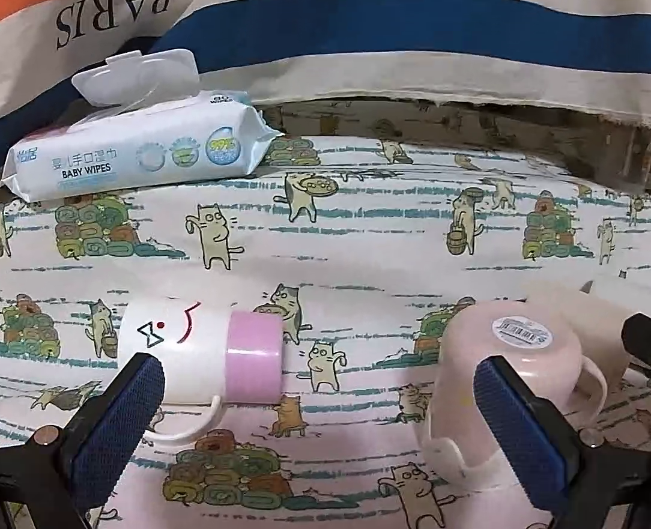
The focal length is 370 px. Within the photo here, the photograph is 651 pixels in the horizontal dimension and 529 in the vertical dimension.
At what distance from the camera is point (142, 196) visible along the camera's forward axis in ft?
0.81

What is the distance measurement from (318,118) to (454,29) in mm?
183

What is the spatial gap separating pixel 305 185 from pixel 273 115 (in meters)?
0.16

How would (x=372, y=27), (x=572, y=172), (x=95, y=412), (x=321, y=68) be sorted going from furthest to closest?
(x=572, y=172) → (x=321, y=68) → (x=372, y=27) → (x=95, y=412)

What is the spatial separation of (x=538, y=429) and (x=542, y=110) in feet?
1.77

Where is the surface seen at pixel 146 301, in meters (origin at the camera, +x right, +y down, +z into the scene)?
(-0.122, 0.026, 0.231)

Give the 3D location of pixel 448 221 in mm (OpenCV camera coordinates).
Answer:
(101, -34, 287)

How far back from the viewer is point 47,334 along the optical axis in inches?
10.58

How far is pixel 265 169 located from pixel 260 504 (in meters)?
0.25

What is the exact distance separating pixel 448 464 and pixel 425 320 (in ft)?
0.48

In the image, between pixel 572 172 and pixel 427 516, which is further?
pixel 572 172

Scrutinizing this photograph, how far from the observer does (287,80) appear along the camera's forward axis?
0.32 metres

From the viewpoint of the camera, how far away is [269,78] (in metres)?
0.32

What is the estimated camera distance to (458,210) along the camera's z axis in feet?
0.94

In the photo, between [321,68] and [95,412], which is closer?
[95,412]

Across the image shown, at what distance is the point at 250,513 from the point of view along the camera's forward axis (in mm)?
166

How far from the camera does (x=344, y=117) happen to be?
0.40 meters

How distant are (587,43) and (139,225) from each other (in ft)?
1.56

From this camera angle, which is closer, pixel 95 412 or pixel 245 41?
pixel 95 412

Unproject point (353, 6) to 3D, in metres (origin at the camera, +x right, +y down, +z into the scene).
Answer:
(0.027, -0.231, 0.273)

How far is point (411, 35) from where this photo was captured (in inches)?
11.08

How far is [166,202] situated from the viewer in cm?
25.0

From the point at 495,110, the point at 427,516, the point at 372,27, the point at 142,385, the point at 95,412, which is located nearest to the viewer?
the point at 95,412
